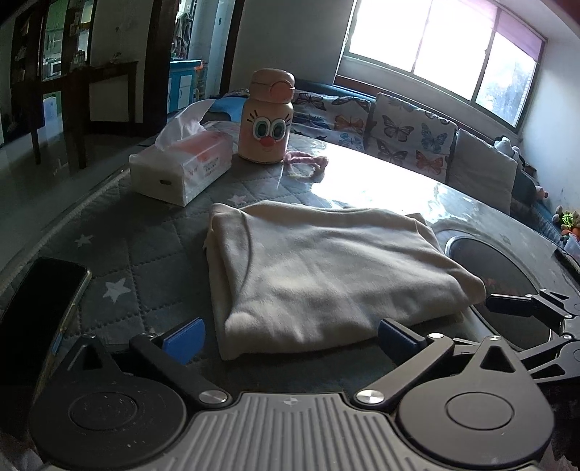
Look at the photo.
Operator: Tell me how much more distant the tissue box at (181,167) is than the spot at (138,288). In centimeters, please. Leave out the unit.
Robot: 6.0
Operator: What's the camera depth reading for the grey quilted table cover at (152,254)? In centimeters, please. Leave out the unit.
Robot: 23.0
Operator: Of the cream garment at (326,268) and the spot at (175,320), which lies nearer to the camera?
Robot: spot at (175,320)
